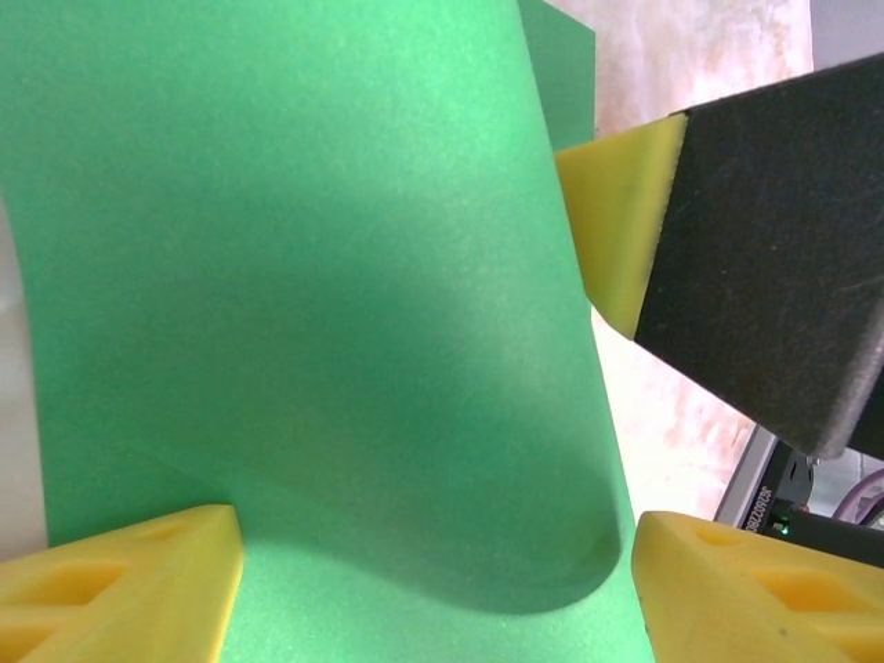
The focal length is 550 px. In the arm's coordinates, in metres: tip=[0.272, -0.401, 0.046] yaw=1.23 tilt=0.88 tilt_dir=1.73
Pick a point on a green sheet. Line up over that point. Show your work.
Green sheet: at (308, 311)
Spot straight below the gripper: (401, 519)
Error right in the image ≈ -0.015 m
Error up in the image ≈ 0.038 m
Image right, in the arm's axes = (cos(yaw), sin(yaw)) = (cos(1.23), sin(1.23)) = (0.334, 0.942)
Image up, in the arm's axes = (-sin(yaw), cos(yaw)) = (-0.942, 0.334)
Move = error right × image right + error up × image up = -0.015 × (0.334, 0.942) + 0.038 × (-0.942, 0.334) = (-0.041, -0.001) m
New position = tip + move = (0.272, -0.401) + (-0.041, -0.001) = (0.231, -0.402) m
Distance to move = √((-0.041)² + (-0.001)²) = 0.041 m
Lined up already (within 0.02 m)? 0.041 ≥ 0.02, so no
